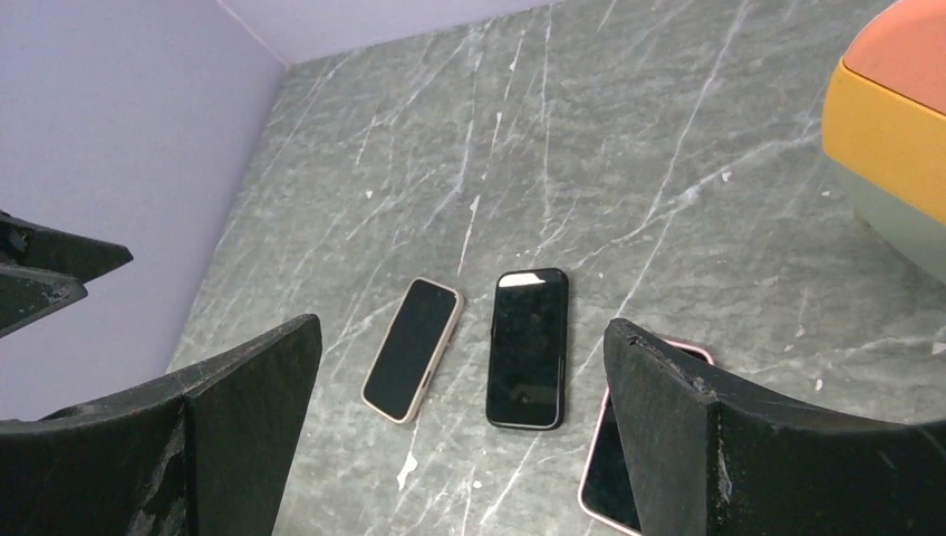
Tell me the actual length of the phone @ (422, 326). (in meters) It measures roughly 0.15 m.
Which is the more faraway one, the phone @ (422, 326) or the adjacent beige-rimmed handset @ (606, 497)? The phone is further away.
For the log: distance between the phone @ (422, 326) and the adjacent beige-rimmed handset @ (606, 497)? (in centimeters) 25 cm or so.
